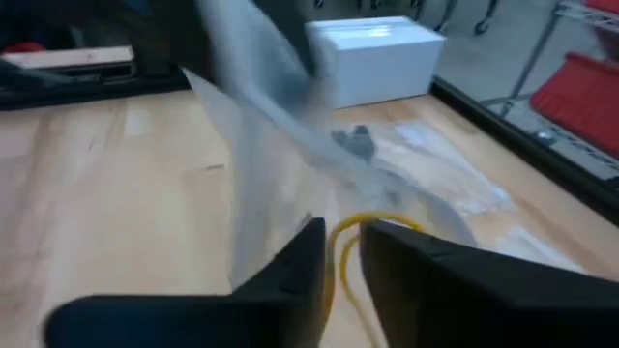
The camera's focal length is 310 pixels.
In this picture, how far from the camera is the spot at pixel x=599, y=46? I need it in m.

about 1.076 metres

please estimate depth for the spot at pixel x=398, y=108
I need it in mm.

about 419 millimetres

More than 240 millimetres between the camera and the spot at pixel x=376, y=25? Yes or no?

yes

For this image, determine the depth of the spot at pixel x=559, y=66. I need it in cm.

about 110.8 centimetres

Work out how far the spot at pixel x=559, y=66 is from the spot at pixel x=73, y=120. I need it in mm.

about 1425 millimetres

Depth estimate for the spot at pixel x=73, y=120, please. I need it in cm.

about 35.5 centimetres

